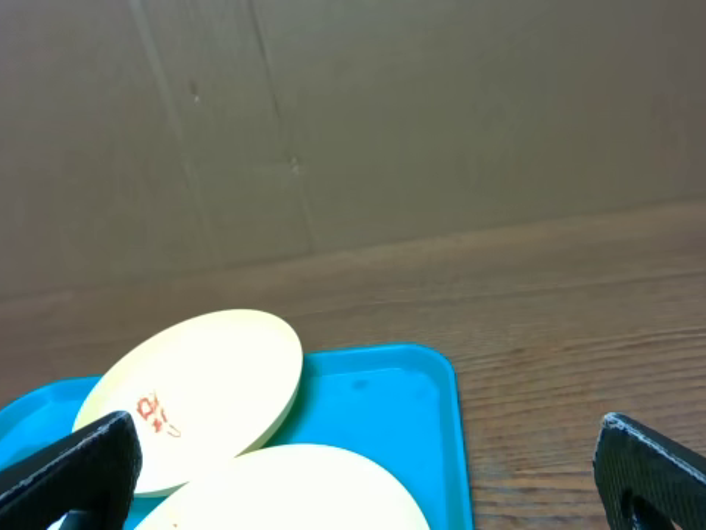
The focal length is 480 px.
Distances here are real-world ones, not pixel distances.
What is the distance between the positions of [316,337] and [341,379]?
0.076m

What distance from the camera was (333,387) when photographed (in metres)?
0.394

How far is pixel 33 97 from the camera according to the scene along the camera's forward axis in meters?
0.622

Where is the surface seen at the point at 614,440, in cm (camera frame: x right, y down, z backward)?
(4.8, 3.3, -8.7)

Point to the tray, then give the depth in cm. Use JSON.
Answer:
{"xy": [384, 398], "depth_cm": 36.8}

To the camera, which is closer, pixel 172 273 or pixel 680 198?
pixel 680 198

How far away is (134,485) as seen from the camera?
3.76 inches

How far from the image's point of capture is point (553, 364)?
361mm

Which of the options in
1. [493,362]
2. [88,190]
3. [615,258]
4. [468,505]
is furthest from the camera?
[88,190]

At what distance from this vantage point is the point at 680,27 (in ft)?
1.592

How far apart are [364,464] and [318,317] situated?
0.235 metres

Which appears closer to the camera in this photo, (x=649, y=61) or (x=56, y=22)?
(x=649, y=61)

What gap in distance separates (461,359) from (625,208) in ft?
1.120

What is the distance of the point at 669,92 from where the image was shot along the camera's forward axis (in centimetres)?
51.3

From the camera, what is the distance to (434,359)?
37.7 centimetres

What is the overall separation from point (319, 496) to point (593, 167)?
0.483m

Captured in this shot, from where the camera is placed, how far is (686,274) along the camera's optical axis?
42.6 cm

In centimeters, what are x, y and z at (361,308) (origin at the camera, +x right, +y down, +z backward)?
(0.9, 4.5, -50.0)
